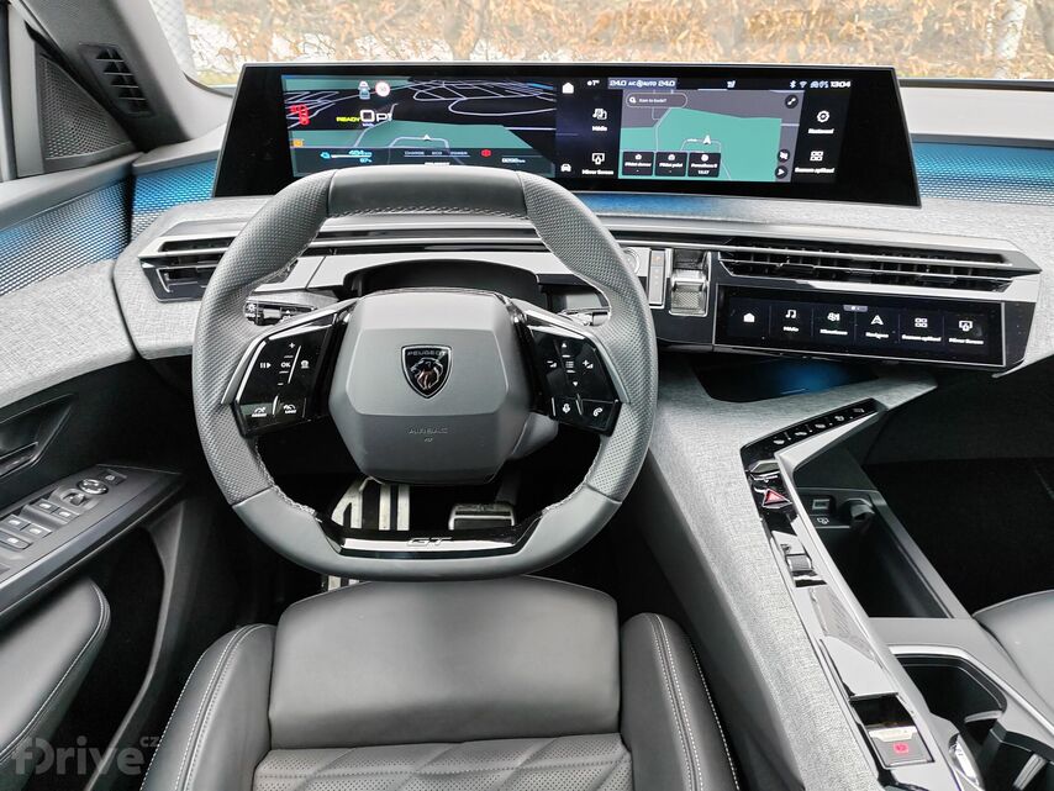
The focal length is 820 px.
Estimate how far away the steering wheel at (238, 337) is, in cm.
64.0
